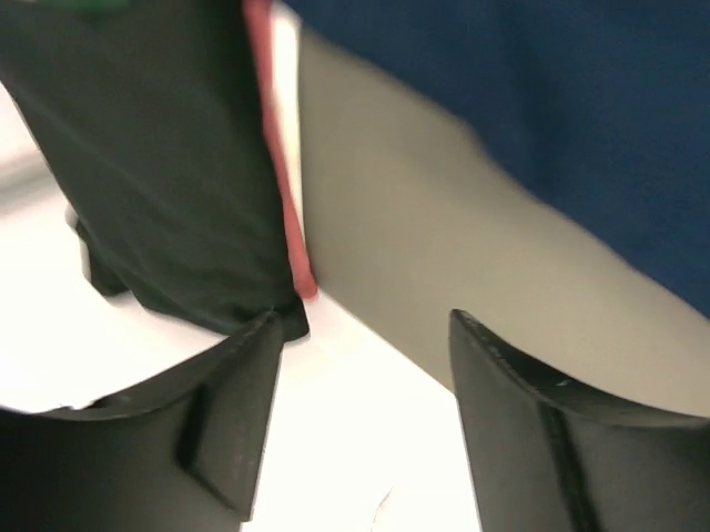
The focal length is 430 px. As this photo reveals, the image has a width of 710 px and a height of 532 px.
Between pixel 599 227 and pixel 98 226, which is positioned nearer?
pixel 599 227

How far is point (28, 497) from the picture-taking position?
0.148ft

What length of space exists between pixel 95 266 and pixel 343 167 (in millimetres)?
249

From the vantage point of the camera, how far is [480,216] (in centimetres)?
25.0

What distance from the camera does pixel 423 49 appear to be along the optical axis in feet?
0.681

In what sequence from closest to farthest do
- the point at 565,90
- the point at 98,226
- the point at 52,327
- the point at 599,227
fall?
the point at 565,90 < the point at 599,227 < the point at 98,226 < the point at 52,327

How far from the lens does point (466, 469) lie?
40.6cm

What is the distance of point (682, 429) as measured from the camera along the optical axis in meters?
0.042

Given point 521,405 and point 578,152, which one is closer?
point 521,405

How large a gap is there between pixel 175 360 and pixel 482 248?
0.291 m

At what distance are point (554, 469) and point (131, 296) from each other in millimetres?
429

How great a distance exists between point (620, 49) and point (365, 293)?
0.233 m

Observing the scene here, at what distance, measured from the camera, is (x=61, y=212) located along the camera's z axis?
447mm

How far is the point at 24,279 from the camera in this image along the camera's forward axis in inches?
15.52

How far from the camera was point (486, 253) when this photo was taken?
26.2 centimetres

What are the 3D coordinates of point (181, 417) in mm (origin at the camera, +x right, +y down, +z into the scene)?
(-30, 25, 73)

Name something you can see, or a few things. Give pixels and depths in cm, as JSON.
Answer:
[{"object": "navy t-shirt", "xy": [556, 110], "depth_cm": 19.2}, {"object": "dark t-shirts", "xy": [145, 166], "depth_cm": 25.5}]

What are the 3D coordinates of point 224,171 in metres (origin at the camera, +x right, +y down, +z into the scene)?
(-0.078, -0.055, 0.246)
